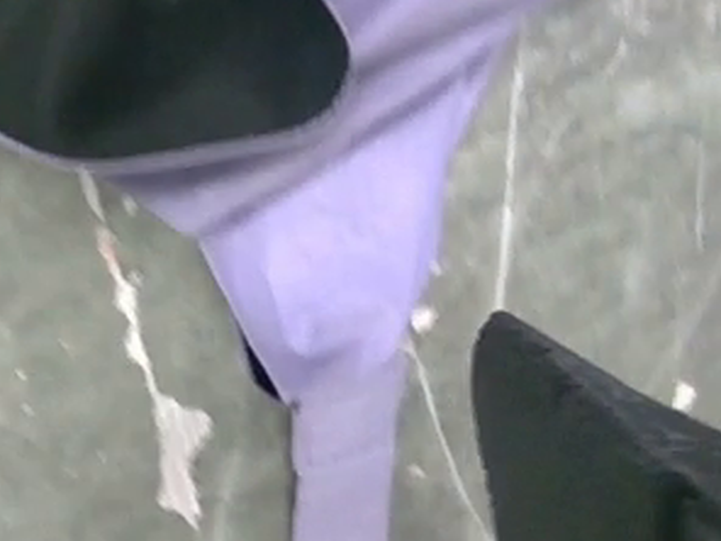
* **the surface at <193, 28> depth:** 0.206 m
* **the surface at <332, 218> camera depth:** 0.273 m
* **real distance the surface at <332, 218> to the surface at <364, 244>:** 0.011 m
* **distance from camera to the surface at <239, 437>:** 0.298 m
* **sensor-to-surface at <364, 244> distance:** 0.276 m
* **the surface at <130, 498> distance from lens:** 0.285 m
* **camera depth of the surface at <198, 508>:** 0.295 m
